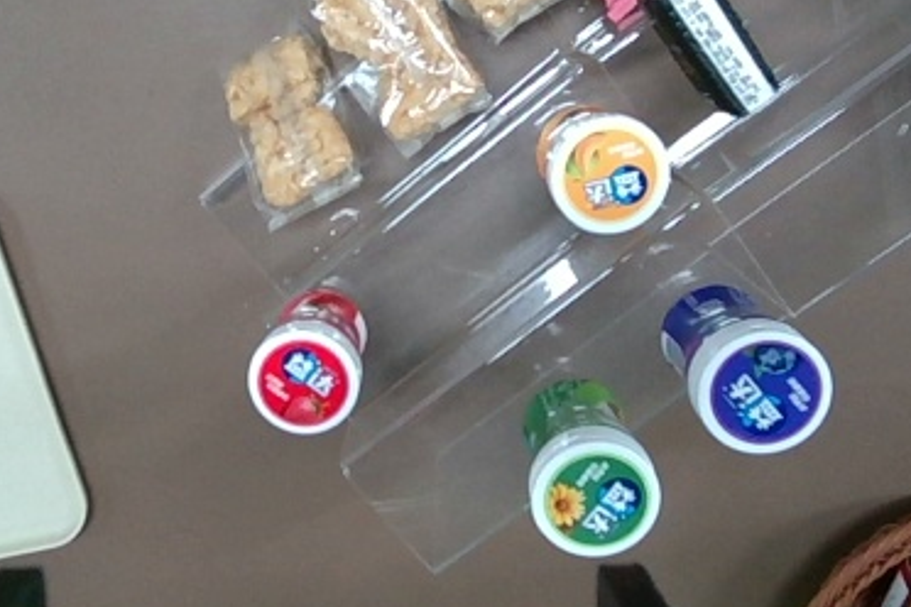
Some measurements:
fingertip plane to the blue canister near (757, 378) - 23 centimetres
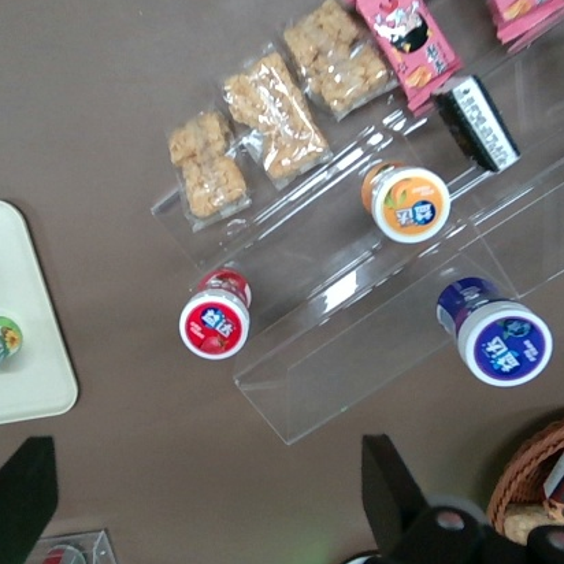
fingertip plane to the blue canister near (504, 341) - 18 centimetres
